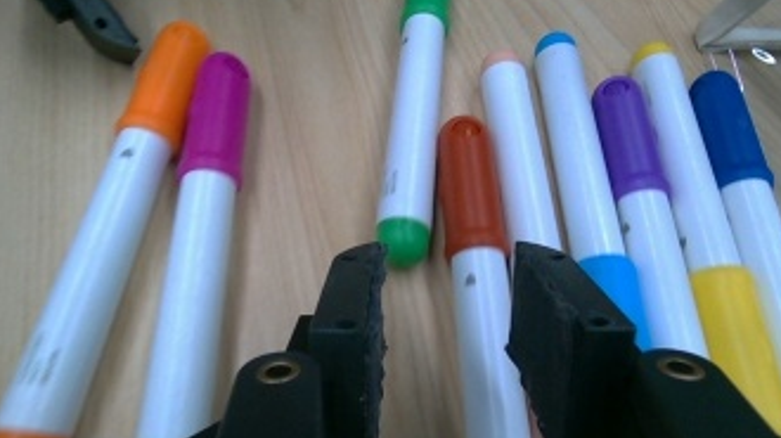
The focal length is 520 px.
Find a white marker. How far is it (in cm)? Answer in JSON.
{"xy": [176, 413], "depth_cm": 11.0}
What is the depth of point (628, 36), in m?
0.198
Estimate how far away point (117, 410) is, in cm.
12.2
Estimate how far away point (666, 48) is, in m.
0.175
